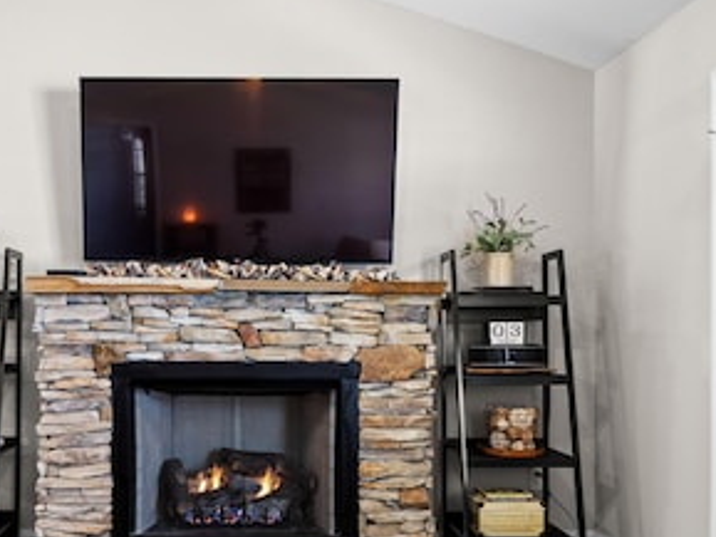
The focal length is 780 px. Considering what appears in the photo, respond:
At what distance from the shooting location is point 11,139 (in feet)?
11.8

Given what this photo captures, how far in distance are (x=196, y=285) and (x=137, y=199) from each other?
1.83ft

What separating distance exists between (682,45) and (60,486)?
312cm

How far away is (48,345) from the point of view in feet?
10.4

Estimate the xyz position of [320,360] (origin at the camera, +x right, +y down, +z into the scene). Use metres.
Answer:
(-0.17, 0.40, 3.31)

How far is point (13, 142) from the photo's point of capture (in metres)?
3.61

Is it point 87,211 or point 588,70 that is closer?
point 87,211

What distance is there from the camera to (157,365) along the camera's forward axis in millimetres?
3204

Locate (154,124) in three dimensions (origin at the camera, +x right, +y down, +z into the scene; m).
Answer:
(-0.92, -0.64, 3.46)

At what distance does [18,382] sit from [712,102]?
3091mm

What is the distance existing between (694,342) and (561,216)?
3.33 ft

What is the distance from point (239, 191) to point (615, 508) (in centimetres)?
229

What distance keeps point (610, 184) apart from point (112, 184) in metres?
2.33

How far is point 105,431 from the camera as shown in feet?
10.3

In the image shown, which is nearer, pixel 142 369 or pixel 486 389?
pixel 142 369

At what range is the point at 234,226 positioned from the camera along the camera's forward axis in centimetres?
348

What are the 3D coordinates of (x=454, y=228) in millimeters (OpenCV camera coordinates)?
(447, -179, 3944)

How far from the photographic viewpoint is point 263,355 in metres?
3.29

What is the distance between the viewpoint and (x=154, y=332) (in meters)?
3.23

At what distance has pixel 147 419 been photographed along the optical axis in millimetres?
3313
